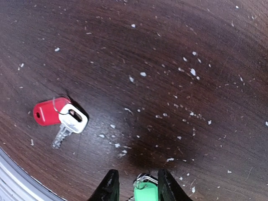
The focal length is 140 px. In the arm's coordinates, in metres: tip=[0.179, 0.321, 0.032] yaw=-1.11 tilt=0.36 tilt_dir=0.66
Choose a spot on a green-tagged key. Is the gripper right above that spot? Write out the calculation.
Green-tagged key: pixel (146, 193)
Where the gripper would land: (140, 161)
Gap right in the image ~ 0.006 m
Gap up in the image ~ -0.032 m
Image right, in the arm's axes = (cos(yaw), sin(yaw)) = (cos(-1.11), sin(-1.11)) = (0.445, -0.896)
Image up, in the arm's axes = (-sin(yaw), cos(yaw)) = (0.896, 0.445)
Move = gap right * image right + gap up * image up = 0.006 * (0.445, -0.896) + (-0.032) * (0.896, 0.445) = (-0.026, -0.020) m
Target = tip + move = (0.179, 0.321) + (-0.026, -0.020) = (0.153, 0.301) m
Length of the move = sqrt((-0.026)**2 + (-0.020)**2) = 0.033 m
Lined up (within 0.02 m)? 0.033 >= 0.02, so no
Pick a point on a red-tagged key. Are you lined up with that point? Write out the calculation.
Red-tagged key: pixel (52, 112)
Where the gripper would land: (140, 161)
Gap right in the image ~ -0.077 m
Gap up in the image ~ 0.043 m
Image right, in the arm's axes = (cos(yaw), sin(yaw)) = (cos(-1.11), sin(-1.11)) = (0.445, -0.896)
Image up, in the arm's axes = (-sin(yaw), cos(yaw)) = (0.896, 0.445)
Move = gap right * image right + gap up * image up = -0.077 * (0.445, -0.896) + 0.043 * (0.896, 0.445) = (0.004, 0.088) m
Target = tip + move = (0.179, 0.321) + (0.004, 0.088) = (0.183, 0.409) m
Length of the move = sqrt(0.004**2 + 0.088**2) = 0.088 m
Lined up (within 0.02 m)? 0.088 >= 0.02, so no
